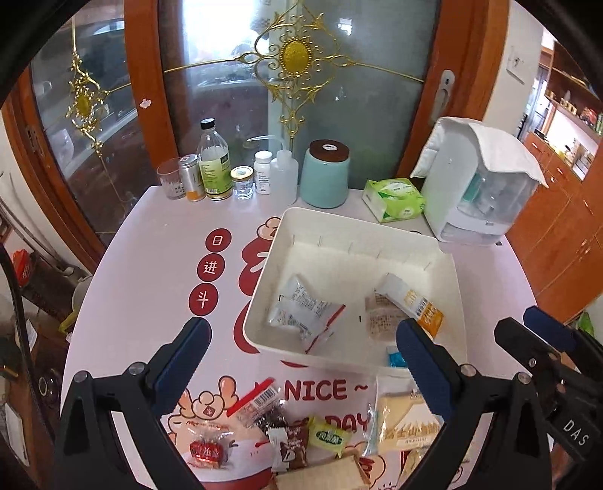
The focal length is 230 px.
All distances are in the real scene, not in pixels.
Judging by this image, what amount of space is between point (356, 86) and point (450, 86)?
0.236 metres

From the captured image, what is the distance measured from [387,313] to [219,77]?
0.572 metres

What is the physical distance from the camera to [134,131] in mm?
1159

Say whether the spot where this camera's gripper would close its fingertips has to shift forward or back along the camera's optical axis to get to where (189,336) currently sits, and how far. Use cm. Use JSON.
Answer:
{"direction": "back", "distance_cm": 4.4}

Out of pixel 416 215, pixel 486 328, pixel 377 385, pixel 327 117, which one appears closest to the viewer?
pixel 377 385

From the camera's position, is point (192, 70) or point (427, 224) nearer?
point (192, 70)

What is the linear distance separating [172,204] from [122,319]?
314 mm

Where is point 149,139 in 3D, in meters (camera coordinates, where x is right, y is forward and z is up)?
(-0.386, 0.451, 0.298)

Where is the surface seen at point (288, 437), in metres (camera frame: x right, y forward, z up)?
(-0.015, 0.230, -0.234)

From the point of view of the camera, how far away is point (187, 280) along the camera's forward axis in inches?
15.54

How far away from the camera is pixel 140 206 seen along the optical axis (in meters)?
0.514

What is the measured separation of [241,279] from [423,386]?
366 millimetres

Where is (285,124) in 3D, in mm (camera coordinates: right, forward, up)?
(-32, 481, 304)

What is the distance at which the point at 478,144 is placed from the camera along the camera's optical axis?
0.286m

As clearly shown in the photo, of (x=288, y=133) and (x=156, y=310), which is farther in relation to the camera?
(x=288, y=133)

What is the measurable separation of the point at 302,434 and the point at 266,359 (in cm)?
12.7

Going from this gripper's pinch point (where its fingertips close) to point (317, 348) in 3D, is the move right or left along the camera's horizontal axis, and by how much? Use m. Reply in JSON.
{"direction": "right", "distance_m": 0.027}

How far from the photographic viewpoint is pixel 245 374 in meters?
0.306

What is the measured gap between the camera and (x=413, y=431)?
23.2 cm

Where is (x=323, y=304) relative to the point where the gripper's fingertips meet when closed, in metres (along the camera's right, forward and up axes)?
(0.034, 0.195, -0.036)

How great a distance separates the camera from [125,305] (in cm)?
34.8

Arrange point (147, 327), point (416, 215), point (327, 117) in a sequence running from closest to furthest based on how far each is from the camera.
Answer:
point (147, 327), point (327, 117), point (416, 215)

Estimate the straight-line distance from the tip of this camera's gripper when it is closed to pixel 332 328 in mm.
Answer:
219

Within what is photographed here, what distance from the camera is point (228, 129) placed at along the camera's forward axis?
48.3 cm

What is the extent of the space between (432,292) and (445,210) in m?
0.185

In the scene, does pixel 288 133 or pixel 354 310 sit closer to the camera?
pixel 354 310

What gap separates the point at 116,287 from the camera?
0.369m
